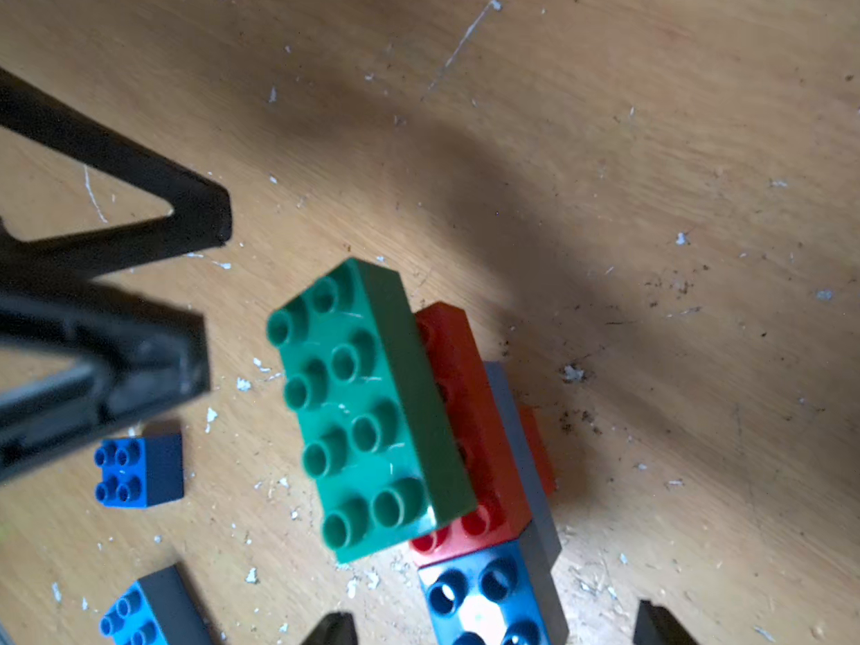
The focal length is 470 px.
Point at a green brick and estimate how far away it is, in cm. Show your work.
Position in the image: (380, 456)
Edge pixels: (317, 280), (407, 540)
Span in the image = √((407 − 317)² + (540 − 280)²) = 275 px
True span ≈ 6.1 cm
Distance from the camera = focal length × true span ÷ span in the image = 470 × 6.1 ÷ 275 = 10.4 cm
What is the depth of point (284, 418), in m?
0.218
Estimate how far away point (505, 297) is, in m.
0.181
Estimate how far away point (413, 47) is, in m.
0.197
